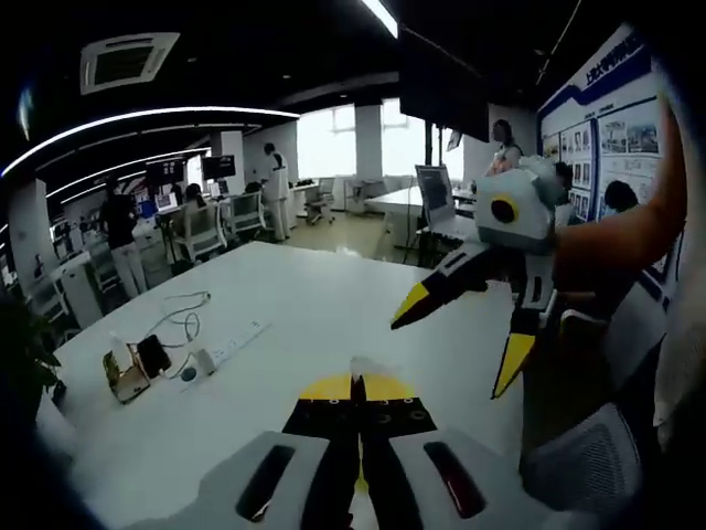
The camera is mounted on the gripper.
Could you estimate how far the surface at column 271, row 163 is from the camera?
3189 mm.

How far away from the viewer does the surface at column 431, row 184 sit?
863 mm.

Is the surface at column 282, row 169 less than 2000 mm out from the lens? True or false?
False.

Looking at this photo, what's the depth of the surface at column 270, row 220?
3550 mm.

If I'm looking through this camera, how far away is the surface at column 544, row 166?
143 mm.

